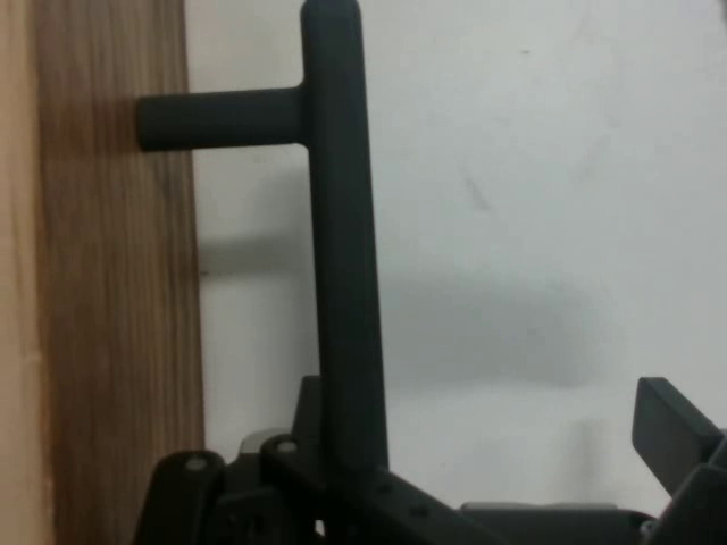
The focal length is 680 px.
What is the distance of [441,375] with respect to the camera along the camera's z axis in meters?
0.237

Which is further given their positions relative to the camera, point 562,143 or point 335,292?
point 562,143

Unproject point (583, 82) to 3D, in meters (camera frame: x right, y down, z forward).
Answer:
(0.077, -0.067, 0.243)

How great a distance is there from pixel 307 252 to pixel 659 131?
0.130 m

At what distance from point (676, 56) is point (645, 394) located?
0.134 meters

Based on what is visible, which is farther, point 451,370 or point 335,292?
point 451,370

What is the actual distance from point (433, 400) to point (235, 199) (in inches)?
3.91

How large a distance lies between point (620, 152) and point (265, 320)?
13.7 centimetres

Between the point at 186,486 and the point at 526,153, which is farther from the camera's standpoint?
the point at 526,153

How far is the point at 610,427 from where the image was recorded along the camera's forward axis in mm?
234

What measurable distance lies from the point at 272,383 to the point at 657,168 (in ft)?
0.502

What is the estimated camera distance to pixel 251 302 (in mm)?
242

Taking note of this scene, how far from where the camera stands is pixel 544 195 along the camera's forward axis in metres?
0.240

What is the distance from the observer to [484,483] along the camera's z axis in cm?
23.4

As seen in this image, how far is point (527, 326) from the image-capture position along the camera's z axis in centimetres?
23.8

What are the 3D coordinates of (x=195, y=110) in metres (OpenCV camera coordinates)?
(-0.037, -0.035, 0.150)

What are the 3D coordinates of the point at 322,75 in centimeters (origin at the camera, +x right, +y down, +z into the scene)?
(-0.8, -3.7, 12.9)

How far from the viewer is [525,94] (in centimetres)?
24.3

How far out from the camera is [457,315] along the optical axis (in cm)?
23.9

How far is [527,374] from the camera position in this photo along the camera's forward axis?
23.6 centimetres

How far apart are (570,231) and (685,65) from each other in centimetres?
7.1
